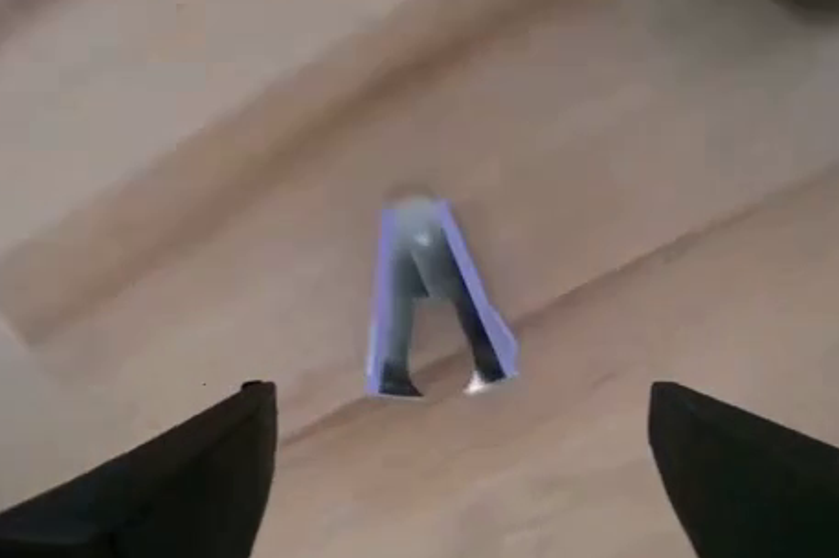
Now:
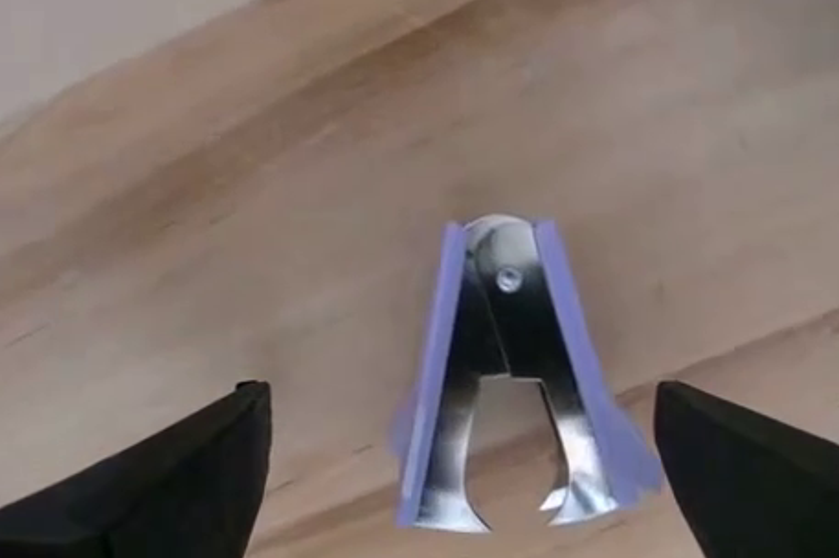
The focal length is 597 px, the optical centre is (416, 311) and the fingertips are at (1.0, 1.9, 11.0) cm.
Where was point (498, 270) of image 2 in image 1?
[416, 233]
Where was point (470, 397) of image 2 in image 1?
[410, 311]
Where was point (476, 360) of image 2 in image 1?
[410, 288]
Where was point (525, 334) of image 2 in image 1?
[437, 271]
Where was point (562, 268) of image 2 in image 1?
[454, 229]
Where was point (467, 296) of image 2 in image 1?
[398, 250]
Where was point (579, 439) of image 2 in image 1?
[479, 338]
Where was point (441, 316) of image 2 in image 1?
[384, 262]
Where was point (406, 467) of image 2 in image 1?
[368, 356]
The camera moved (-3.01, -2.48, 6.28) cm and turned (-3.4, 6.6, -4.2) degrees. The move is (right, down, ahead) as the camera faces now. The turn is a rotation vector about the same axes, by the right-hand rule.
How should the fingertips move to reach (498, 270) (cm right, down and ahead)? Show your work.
Same point in image 1: (416, 233)
Lens distortion: small
Without the rotation = (416, 233) rotated by (3.4, -6.6, 4.2) degrees = (354, 194)
Parallax in x = 354 − 498 = -144 px
Pixels from centre = 354 − 416 = -62 px
Depth = (focal length × move right − pixels from centre × move ahead) / parallax = (597 × (-3.01) − (-62) × 6.28) / (-144) = (-1796.97 − (-389.36)) / (-144) = -1407.61 / (-144) = 9.8 cm
Right of the camera = (x − centre x) × depth / focal length = (498 − 416) × 9.8 / 597 = 1.3 cm
Down from the camera = (y − centre y) × depth / focal length = (270 − 311) × 9.8 / 597 = -0.7 cm
Offset = (right, down, depth) − fingertips = (1.3, -0.7, 9.8) − (1.0, 1.9, 11.0) = (0.3, -2.6, -1.2) cm
Is that point where the fingertips would close? no
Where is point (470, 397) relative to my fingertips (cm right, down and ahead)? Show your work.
Same point in image 1: (410, 311)
Lens distortion: small
Without the rotation = (410, 311) rotated by (3.4, -6.6, 4.2) degrees = (342, 272)
Parallax in x = 342 − 470 = -128 px
Pixels from centre = 342 − 416 = -74 px
Depth = (focal length × move right − pixels from centre × move ahead) / parallax = (597 × (-3.01) − (-74) × 6.28) / (-128) = (-1796.97 − (-464.72)) / (-128) = -1332.25 / (-128) = 10.4 cm
Right of the camera = (x − centre x) × depth / focal length = (470 − 416) × 10.4 / 597 = 0.9 cm
Down from the camera = (y − centre y) × depth / focal length = (397 − 311) × 10.4 / 597 = 1.5 cm
Offset = (right, down, depth) − fingertips = (0.9, 1.5, 10.4) − (1.0, 1.9, 11.0) = (-0.1, -0.4, -0.6) cm
Is that point where the fingertips would close? yes
